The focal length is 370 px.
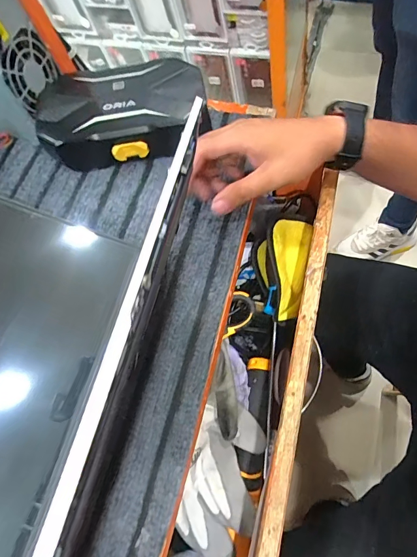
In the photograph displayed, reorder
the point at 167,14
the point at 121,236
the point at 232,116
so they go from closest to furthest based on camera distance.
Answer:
the point at 121,236
the point at 232,116
the point at 167,14

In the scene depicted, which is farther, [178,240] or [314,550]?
[314,550]

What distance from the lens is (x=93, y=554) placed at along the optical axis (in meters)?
0.298

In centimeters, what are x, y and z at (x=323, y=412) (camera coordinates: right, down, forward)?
(34.0, 38.4, 99.5)

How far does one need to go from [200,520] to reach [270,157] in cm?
37.0

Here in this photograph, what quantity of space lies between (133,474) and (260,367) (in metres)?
0.191

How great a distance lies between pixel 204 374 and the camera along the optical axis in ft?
1.112

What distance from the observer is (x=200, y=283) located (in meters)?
0.375

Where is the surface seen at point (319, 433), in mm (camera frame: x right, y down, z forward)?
(324, 436, 976)

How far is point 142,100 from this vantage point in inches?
16.78

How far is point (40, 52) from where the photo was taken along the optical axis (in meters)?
0.466

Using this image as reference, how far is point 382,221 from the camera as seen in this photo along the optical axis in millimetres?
1029

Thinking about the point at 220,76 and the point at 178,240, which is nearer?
the point at 178,240

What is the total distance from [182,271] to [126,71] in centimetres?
24.5

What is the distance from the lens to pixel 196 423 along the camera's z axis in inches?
12.71

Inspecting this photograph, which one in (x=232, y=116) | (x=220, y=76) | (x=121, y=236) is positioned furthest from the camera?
(x=220, y=76)

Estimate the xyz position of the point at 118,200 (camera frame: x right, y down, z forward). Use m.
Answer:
(-0.091, -0.086, 0.439)

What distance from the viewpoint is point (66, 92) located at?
0.458 m

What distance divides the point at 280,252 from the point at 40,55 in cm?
35.2

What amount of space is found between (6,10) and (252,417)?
1.620 feet

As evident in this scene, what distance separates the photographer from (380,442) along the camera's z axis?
3.042 feet

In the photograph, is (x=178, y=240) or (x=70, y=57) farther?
(x=70, y=57)

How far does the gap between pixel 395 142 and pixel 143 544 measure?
0.413m
